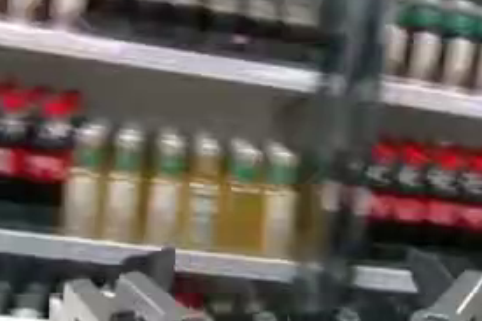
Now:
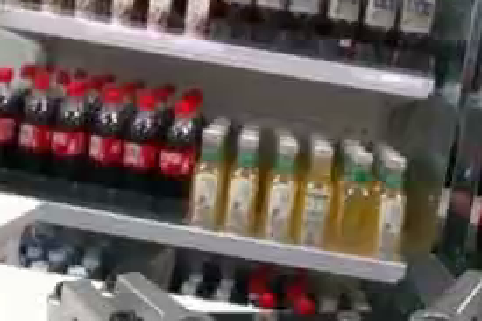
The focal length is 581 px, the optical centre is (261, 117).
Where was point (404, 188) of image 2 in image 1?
[292, 184]
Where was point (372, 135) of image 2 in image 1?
[259, 131]
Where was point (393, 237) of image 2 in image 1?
[284, 235]
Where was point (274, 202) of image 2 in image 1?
[158, 205]
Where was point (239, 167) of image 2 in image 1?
[118, 170]
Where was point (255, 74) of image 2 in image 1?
[137, 71]
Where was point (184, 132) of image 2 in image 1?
[57, 134]
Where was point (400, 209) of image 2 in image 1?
[290, 206]
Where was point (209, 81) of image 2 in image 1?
[88, 79]
